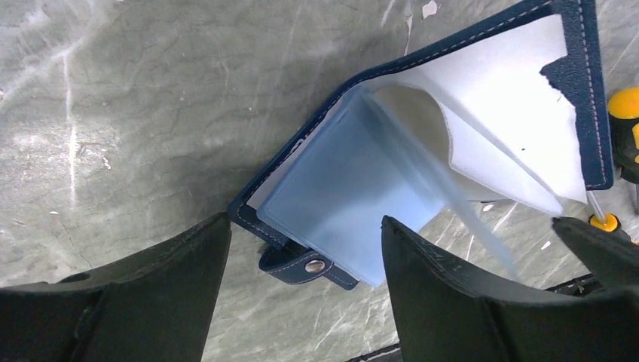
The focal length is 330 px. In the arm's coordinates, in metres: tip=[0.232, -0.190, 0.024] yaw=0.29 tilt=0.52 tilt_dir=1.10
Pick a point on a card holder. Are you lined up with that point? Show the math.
Card holder: at (573, 73)
Going straight down, the gripper lands at: (305, 221)
Offset right in the image ≈ 0.082 m
Offset up in the image ≈ 0.068 m
Image right, in the arm's axes = (cos(yaw), sin(yaw)) = (cos(0.29), sin(0.29)) = (0.958, 0.286)
Image up, in the arm's axes = (-sin(yaw), cos(yaw)) = (-0.286, 0.958)
Move = offset right * image right + offset up * image up = 0.082 * (0.958, 0.286) + 0.068 * (-0.286, 0.958) = (0.059, 0.089) m
Target = tip + move = (0.232, -0.190) + (0.059, 0.089) = (0.291, -0.101) m
Distance to move = sqrt(0.059^2 + 0.089^2) = 0.107 m
Lined up (within 0.02 m)? 0.107 >= 0.02, so no
